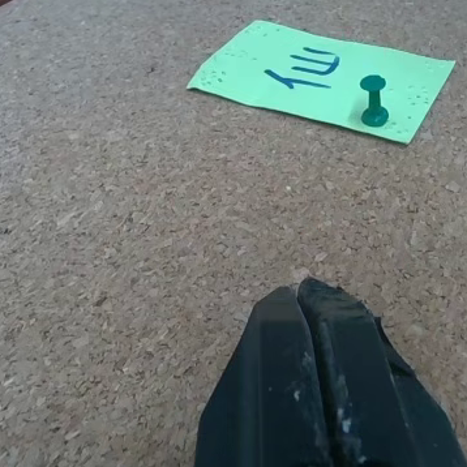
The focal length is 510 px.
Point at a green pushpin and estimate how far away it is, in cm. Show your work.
Location: (372, 99)
Edge pixels: (373, 75), (375, 127)
Apparent span = √((375 − 373)² + (127 − 75)²) = 52 px
Real span ≈ 1.5 cm
Distance from the camera = focal length × real span ÷ apparent span = 510 × 1.5 ÷ 52 = 14.7 cm
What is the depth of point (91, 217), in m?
0.130
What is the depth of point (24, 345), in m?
0.106
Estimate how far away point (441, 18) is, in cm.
19.1
